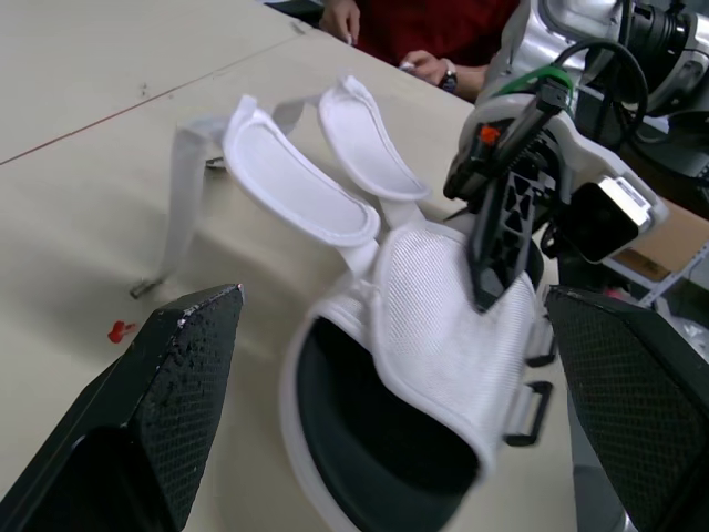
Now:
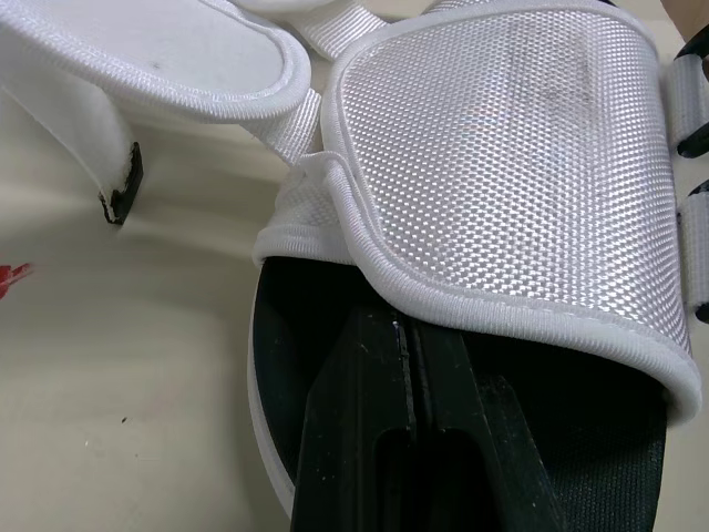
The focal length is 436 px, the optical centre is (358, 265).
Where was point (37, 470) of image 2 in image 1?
hidden
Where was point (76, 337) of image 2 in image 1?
hidden
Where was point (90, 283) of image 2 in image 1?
hidden
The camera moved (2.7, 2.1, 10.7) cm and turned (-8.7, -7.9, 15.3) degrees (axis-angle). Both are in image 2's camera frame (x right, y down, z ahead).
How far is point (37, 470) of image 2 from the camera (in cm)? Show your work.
In image 1: hidden, so can't triangulate
Estimated depth ≈ 9.2 cm
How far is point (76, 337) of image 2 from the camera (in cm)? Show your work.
In image 1: hidden, so can't triangulate
Estimated depth ≈ 11.2 cm
